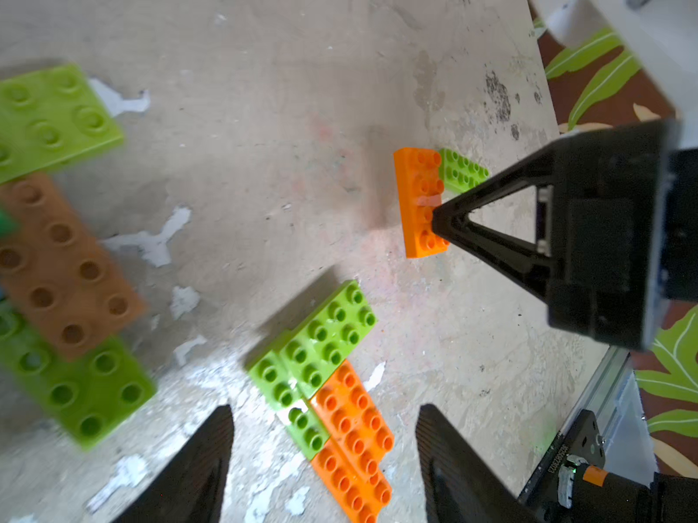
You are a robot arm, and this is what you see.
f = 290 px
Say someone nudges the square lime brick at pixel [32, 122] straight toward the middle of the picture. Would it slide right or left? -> right
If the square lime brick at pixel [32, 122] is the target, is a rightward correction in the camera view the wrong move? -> yes
